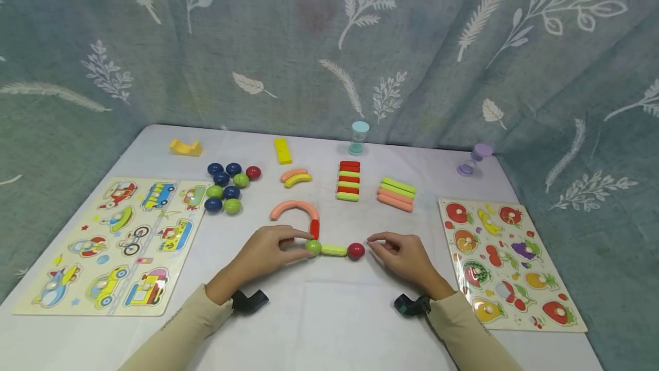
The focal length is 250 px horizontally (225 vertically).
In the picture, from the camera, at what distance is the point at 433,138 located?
0.72 metres

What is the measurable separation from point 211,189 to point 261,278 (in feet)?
0.77

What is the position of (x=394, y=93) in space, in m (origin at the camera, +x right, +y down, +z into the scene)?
(0.125, -0.240, 0.590)

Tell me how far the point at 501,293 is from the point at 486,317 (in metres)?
0.07

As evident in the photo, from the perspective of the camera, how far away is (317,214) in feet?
1.75

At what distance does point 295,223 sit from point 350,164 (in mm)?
224

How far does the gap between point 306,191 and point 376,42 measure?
388mm

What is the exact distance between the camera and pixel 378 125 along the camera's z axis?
673 millimetres

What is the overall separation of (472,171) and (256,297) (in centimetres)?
61.9

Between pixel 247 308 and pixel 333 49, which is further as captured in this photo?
pixel 333 49

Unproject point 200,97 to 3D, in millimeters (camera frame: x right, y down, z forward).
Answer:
(-353, -242, 620)

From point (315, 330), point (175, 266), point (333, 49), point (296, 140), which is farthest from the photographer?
point (296, 140)

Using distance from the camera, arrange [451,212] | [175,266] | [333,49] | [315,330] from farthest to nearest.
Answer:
[451,212] → [333,49] → [175,266] → [315,330]

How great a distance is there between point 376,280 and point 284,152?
0.40 meters

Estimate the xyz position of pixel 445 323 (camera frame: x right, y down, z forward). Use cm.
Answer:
(16.8, 25.0, 40.4)

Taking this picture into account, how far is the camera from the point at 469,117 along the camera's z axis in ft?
2.22

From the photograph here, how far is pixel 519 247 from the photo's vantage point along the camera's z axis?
55.0 centimetres

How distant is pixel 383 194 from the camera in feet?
1.97

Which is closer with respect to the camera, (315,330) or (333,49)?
(315,330)

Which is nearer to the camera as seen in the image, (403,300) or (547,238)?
(403,300)

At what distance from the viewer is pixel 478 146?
612mm

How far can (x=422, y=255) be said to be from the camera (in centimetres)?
46.3

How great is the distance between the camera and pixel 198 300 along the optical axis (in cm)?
36.0
